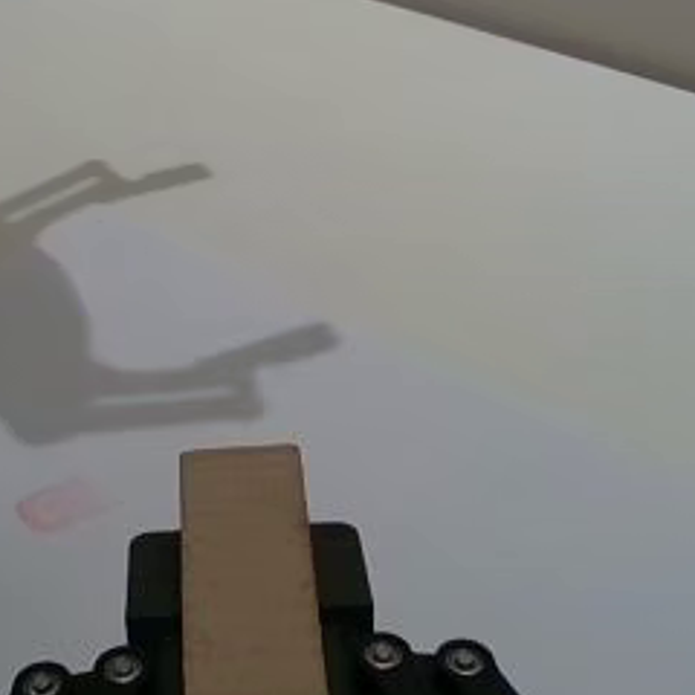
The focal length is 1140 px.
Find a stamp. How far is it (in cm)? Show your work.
Position in the image: (247, 586)
Edge pixels: (180, 626), (319, 618)
Apparent size = √((319 − 180)² + (626 − 618)²) = 139 px
Real size ≈ 1.8 cm
Depth = focal length × real size / apparent size = 1140 × 1.8 / 139 = 14.8 cm
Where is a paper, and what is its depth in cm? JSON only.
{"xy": [508, 418], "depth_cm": 27.8}
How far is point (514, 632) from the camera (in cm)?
22.8
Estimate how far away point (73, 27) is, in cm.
45.4
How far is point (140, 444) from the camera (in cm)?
27.2
